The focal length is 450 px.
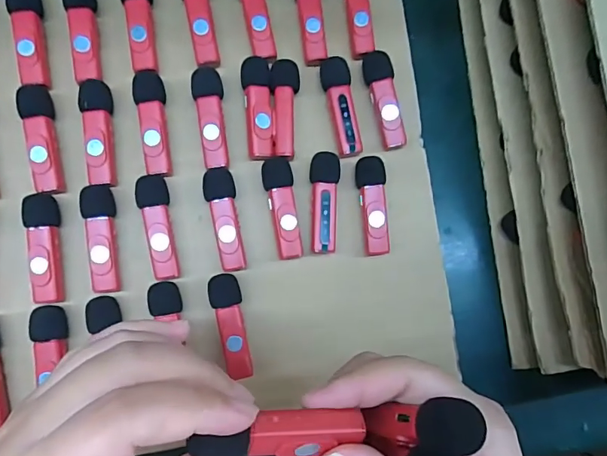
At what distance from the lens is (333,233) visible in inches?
11.51

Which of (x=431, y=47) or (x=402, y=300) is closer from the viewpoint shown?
(x=402, y=300)

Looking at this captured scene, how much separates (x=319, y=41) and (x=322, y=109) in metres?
0.043

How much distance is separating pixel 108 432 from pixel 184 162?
0.670 feet

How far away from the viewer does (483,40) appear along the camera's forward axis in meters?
0.324

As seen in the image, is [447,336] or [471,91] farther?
[471,91]

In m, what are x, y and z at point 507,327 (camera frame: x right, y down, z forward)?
(0.142, 0.070, 0.315)

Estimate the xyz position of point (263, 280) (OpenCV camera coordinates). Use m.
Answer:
(-0.026, 0.035, 0.293)

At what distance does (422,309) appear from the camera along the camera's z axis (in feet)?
0.993

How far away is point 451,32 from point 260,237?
207 millimetres

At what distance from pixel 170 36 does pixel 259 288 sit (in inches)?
7.03

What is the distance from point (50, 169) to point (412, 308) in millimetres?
245

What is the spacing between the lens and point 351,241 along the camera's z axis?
0.306 meters

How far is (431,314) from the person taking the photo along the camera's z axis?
303mm

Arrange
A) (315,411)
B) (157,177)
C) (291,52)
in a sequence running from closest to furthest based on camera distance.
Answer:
(315,411) < (157,177) < (291,52)

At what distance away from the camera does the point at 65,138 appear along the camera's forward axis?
29.0cm

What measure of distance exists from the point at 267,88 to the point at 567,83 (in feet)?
0.590

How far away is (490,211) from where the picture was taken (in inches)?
12.83

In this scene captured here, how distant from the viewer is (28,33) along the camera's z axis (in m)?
0.277

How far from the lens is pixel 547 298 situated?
298 millimetres

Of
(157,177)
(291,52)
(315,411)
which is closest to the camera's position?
(315,411)

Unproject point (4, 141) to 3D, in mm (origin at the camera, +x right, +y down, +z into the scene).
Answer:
(-189, -54, 283)

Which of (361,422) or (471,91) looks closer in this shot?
(361,422)
